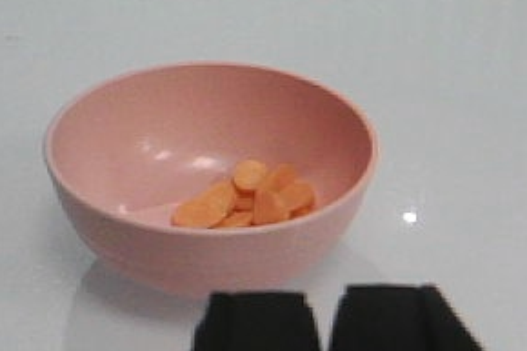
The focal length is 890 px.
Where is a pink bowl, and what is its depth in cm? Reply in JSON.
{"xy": [149, 137], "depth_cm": 41.1}
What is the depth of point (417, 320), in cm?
10.7
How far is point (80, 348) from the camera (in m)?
0.34
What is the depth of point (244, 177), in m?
0.41
